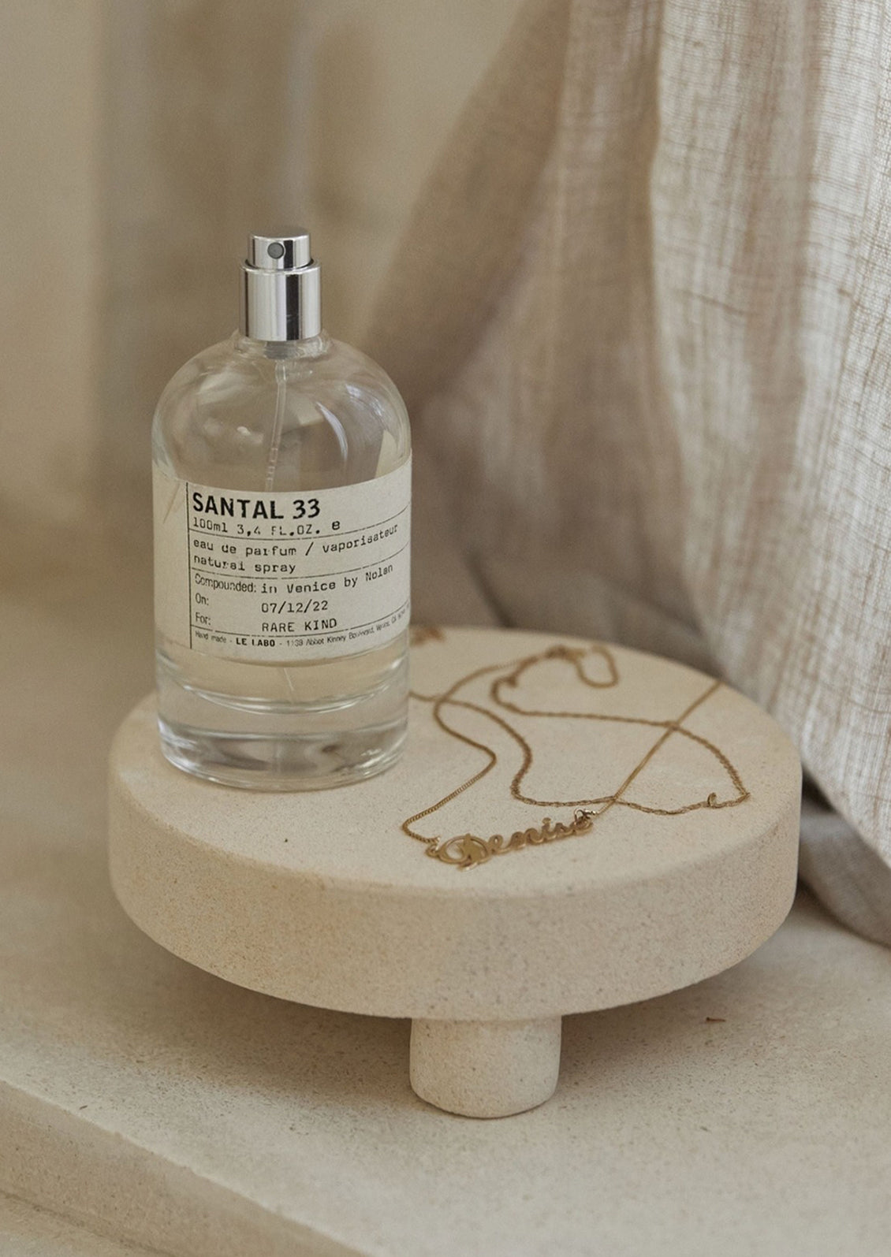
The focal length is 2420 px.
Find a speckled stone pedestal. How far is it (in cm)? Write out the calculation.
Pixel: (523, 870)
Endpoints: (124, 905), (794, 815)
Apparent size = √((794 − 124)² + (905 − 815)²) = 676 px
Real size ≈ 16.5 cm
Depth = focal length × real size ÷ apparent size = 2420 × 16.5 ÷ 676 = 59.1 cm
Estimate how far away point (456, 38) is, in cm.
75.7
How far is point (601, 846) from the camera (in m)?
0.59
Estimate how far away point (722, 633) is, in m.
0.71
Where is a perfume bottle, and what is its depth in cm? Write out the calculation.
Pixel: (281, 547)
Endpoints: (281, 234), (281, 788)
Apparent size = 788 − 234 = 554 px
Real size ≈ 13.7 cm
Depth = focal length × real size ÷ apparent size = 2420 × 13.7 ÷ 554 = 59.8 cm
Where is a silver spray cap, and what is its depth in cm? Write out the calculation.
Pixel: (281, 288)
Endpoints: (280, 236), (282, 340)
Apparent size = √((282 − 280)² + (340 − 236)²) = 104 px
Real size ≈ 2.5 cm
Depth = focal length × real size ÷ apparent size = 2420 × 2.5 ÷ 104 = 58.2 cm
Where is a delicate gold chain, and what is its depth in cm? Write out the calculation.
Pixel: (583, 808)
Endpoints: (404, 821), (719, 748)
Apparent size = √((719 − 404)² + (821 − 748)²) = 323 px
Real size ≈ 7.9 cm
Depth = focal length × real size ÷ apparent size = 2420 × 7.9 ÷ 323 = 59.2 cm
